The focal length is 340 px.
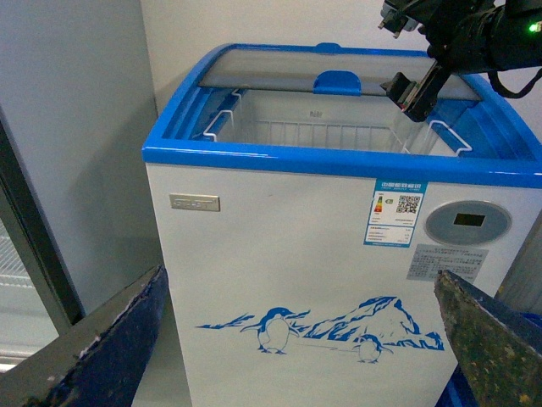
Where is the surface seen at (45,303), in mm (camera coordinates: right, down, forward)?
(-430, 181, 638)

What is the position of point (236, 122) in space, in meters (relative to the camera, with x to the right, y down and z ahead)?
(-0.072, -0.182, 0.718)

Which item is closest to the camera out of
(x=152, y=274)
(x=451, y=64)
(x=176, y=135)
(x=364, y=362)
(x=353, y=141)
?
(x=152, y=274)

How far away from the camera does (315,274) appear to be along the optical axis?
506 millimetres

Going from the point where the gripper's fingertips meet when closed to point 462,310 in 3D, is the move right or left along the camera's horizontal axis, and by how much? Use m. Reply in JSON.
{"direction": "right", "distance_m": 0.041}

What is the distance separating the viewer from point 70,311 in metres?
0.669

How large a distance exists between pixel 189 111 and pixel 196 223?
0.592 ft

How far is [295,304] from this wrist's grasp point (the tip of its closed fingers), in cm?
46.4

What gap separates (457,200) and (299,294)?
0.864 ft

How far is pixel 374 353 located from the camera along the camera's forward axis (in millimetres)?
594

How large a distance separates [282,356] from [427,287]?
0.291 meters

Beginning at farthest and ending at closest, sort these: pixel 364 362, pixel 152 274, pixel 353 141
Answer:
1. pixel 353 141
2. pixel 364 362
3. pixel 152 274

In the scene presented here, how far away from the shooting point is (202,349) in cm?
63.4

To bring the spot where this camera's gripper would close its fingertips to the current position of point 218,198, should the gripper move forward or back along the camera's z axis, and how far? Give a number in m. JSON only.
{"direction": "forward", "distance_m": 0.359}

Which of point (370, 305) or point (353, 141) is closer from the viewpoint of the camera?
point (370, 305)

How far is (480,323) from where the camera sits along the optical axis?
81 mm

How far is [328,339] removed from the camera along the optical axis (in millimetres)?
585

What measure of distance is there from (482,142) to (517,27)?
0.811 ft

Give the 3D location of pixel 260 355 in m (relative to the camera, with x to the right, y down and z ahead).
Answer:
(-0.019, 0.275, 0.628)

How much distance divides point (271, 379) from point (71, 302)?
0.427 metres

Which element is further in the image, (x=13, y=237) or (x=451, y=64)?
(x=13, y=237)

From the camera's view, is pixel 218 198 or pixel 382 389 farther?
pixel 382 389

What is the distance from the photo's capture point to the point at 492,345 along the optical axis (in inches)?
3.05

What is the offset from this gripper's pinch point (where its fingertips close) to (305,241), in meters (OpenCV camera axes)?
(0.040, 0.025, 0.375)

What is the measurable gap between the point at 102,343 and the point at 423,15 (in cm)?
40.8

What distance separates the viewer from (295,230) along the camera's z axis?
0.470m

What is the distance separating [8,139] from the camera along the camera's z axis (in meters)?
0.490
